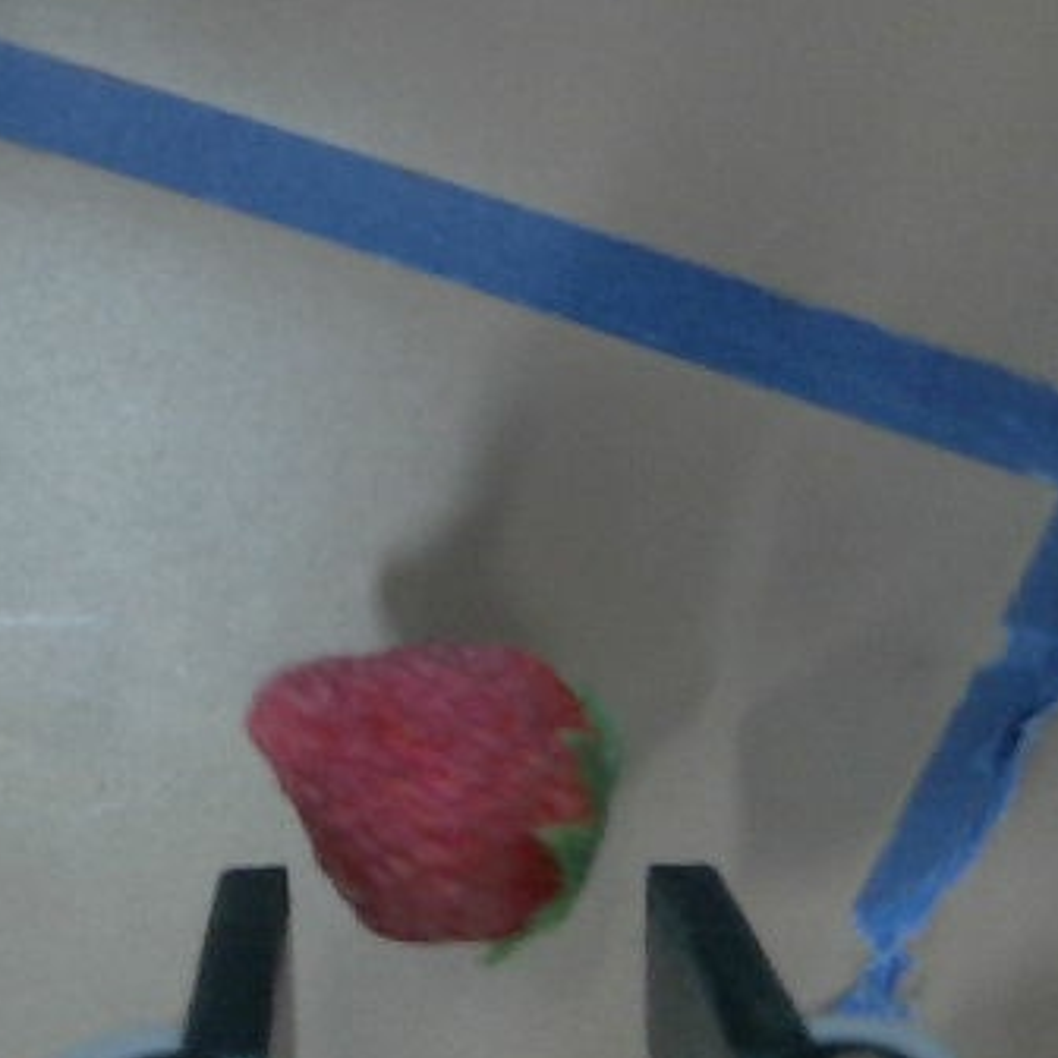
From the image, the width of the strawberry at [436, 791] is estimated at 3.3 cm.
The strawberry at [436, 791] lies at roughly 14.3 cm from the camera.
